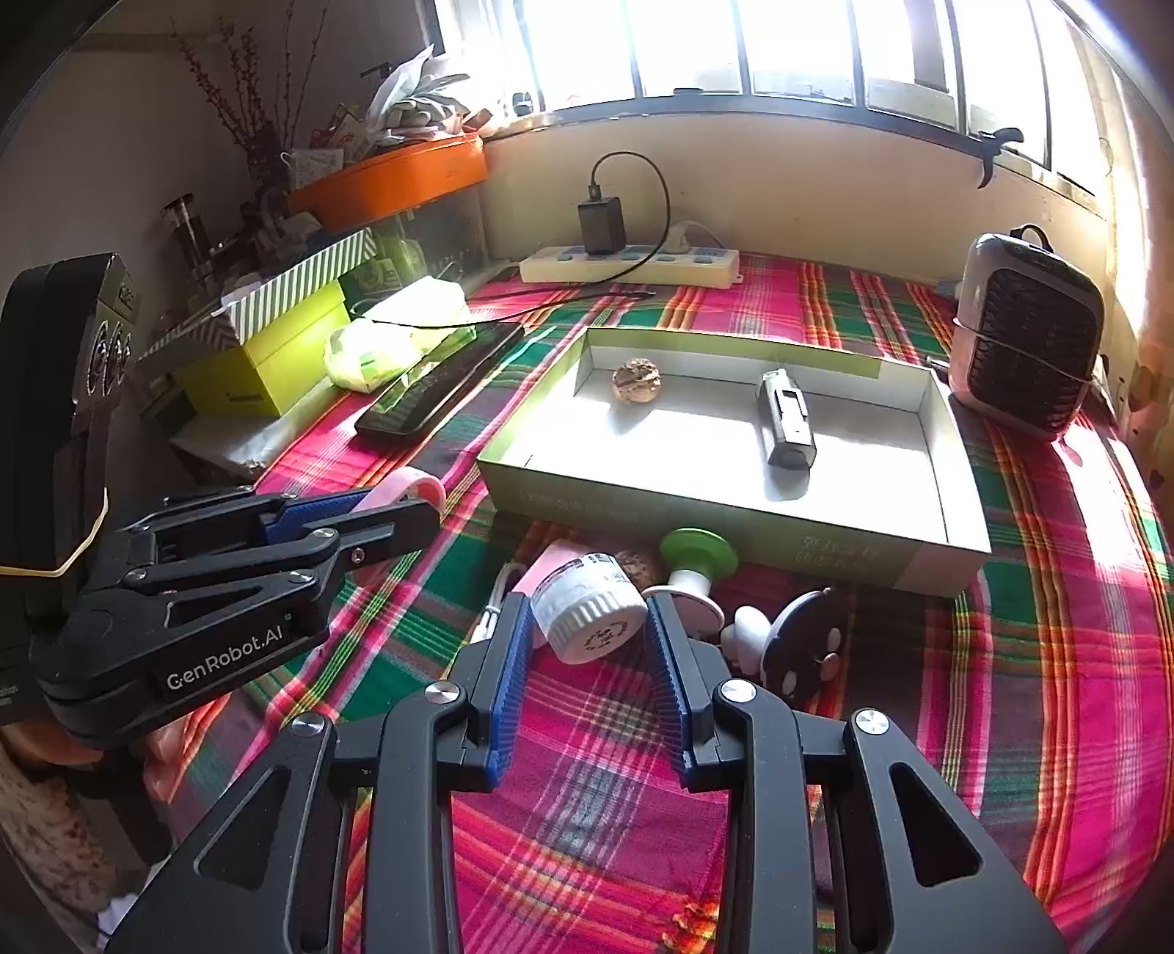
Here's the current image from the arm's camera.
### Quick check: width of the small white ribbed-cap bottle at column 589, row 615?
26 mm.

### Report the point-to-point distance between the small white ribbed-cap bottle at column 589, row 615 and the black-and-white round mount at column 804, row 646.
85 mm.

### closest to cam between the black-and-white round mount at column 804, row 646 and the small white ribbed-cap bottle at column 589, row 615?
The small white ribbed-cap bottle.

